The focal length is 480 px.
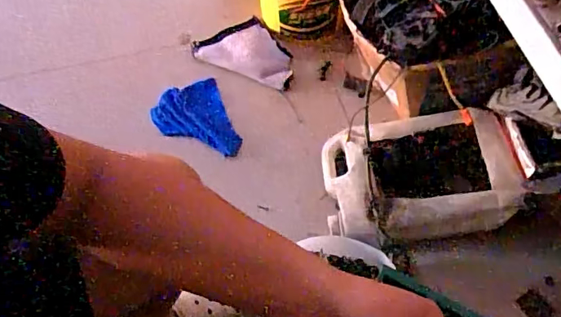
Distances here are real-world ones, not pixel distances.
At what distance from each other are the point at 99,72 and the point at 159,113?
189mm

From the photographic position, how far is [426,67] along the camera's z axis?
2.773 feet

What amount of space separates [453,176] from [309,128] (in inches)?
12.59

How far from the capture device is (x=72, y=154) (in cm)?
41.4

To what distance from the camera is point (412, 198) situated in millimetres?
888

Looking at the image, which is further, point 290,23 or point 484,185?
point 290,23

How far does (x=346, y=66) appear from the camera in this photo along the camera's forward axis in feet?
3.656

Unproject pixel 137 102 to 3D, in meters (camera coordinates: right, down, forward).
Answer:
(-0.329, -0.128, 1.117)

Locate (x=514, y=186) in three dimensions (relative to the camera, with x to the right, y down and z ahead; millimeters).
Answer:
(419, 50, 848)

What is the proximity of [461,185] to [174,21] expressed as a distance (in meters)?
0.787

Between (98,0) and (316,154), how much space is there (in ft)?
2.393

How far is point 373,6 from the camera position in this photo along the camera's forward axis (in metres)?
0.927

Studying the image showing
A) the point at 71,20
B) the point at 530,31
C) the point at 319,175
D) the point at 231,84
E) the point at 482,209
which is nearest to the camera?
the point at 530,31

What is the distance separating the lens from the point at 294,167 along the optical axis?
40.82 inches

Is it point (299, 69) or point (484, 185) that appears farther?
point (299, 69)

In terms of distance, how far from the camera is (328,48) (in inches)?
45.64

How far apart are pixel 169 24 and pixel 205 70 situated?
18.3cm

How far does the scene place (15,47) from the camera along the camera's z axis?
48.29 inches

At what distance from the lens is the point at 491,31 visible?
0.786 meters

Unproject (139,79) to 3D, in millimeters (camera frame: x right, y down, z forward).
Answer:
(-329, -184, 1141)

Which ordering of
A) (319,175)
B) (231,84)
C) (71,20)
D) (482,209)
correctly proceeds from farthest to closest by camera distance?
(71,20) > (231,84) > (319,175) > (482,209)

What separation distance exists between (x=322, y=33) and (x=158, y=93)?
1.342 feet

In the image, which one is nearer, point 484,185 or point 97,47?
point 484,185
